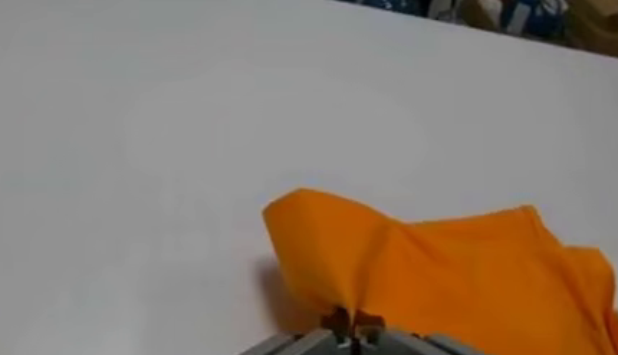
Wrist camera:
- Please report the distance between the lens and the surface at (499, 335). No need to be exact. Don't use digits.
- twenty-eight centimetres
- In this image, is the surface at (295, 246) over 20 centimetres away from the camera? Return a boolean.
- true
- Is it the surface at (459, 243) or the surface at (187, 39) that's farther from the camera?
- the surface at (187, 39)
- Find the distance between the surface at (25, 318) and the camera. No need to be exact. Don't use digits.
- twenty-three centimetres
